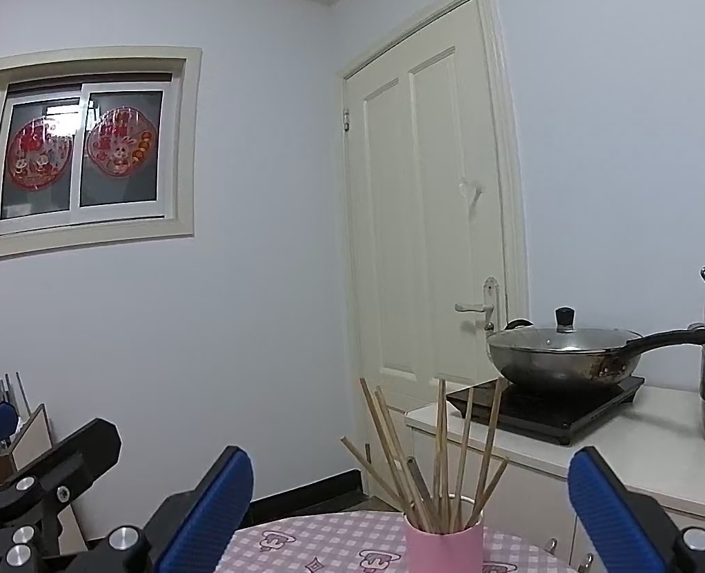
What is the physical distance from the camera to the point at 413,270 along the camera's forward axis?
153.5cm

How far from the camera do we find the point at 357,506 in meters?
1.803

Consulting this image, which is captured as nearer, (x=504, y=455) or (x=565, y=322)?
(x=504, y=455)

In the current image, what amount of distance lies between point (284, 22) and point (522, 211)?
155.9 centimetres

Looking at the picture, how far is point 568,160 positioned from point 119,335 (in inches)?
63.43

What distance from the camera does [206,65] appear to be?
164.6 centimetres

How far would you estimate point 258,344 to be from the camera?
5.750 feet

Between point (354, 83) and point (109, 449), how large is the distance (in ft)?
6.383

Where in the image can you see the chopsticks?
[441, 457]

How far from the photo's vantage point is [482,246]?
124.0 centimetres

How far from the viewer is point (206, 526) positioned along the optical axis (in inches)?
3.34

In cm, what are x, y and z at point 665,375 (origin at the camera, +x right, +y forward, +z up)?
(71.0, 76.7, -19.0)

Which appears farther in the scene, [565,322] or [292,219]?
[292,219]

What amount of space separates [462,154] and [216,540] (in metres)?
1.349

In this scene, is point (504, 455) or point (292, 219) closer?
point (504, 455)

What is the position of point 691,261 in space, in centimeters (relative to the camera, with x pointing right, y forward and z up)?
(71.6, 70.1, 7.5)

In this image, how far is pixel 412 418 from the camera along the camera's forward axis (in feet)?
2.614

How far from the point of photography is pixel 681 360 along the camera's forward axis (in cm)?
73.2
